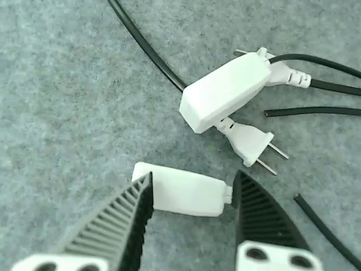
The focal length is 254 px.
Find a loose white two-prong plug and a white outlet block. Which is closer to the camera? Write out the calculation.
Loose white two-prong plug: pixel (251, 144), depth ≈ 15.5 cm
White outlet block: pixel (183, 194), depth ≈ 13.0 cm
Comparison: 13.0 < 15.5
Answer: white outlet block
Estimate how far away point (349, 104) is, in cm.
18.4
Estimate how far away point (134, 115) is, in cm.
16.1
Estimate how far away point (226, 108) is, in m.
0.14
